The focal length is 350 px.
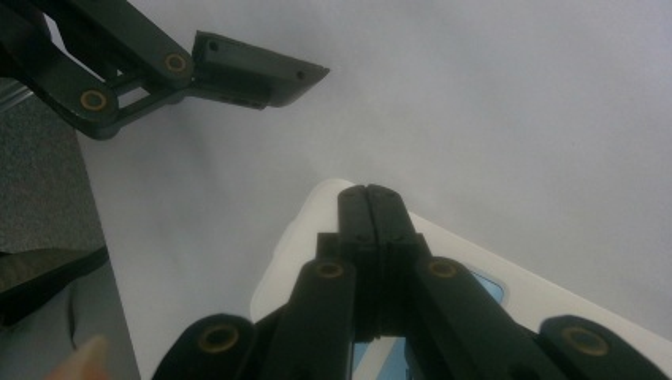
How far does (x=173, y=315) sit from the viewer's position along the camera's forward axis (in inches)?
6.76

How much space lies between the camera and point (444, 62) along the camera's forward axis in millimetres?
179

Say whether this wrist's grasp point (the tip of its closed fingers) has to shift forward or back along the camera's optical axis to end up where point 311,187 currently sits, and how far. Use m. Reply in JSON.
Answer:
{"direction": "forward", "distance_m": 0.064}

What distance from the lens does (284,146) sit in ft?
0.602

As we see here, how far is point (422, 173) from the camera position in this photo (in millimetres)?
169

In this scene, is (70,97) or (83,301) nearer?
(70,97)

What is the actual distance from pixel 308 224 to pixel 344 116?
6.9 centimetres

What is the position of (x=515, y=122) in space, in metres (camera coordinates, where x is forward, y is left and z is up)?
(0.166, -0.087, 0.033)

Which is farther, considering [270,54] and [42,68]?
[270,54]

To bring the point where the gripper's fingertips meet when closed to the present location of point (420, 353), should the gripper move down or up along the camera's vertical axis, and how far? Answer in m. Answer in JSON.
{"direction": "down", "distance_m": 0.025}

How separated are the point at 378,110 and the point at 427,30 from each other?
0.170 ft

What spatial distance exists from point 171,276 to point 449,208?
143mm

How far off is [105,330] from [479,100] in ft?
0.839

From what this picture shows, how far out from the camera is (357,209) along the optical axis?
0.286 ft

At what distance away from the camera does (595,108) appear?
16.1 centimetres

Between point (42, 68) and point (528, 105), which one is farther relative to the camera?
point (528, 105)

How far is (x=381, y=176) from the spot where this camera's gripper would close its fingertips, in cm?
6.2

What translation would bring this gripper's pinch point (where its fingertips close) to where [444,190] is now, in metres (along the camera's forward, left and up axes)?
(0.053, -0.043, 0.006)

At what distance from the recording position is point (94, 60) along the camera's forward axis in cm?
9.8

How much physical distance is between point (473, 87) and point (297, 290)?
0.151 m

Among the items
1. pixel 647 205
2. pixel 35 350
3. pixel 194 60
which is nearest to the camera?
pixel 194 60

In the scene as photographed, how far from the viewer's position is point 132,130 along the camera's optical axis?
0.657ft

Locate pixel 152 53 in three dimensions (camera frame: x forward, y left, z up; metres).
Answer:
(0.092, 0.049, 0.037)

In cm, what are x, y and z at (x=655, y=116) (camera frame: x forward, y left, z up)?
(15.6, -14.6, 3.4)

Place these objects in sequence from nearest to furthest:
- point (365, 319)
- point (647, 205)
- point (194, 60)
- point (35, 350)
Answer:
point (365, 319)
point (194, 60)
point (647, 205)
point (35, 350)

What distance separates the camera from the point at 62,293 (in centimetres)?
25.2

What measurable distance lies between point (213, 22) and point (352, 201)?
0.175 metres
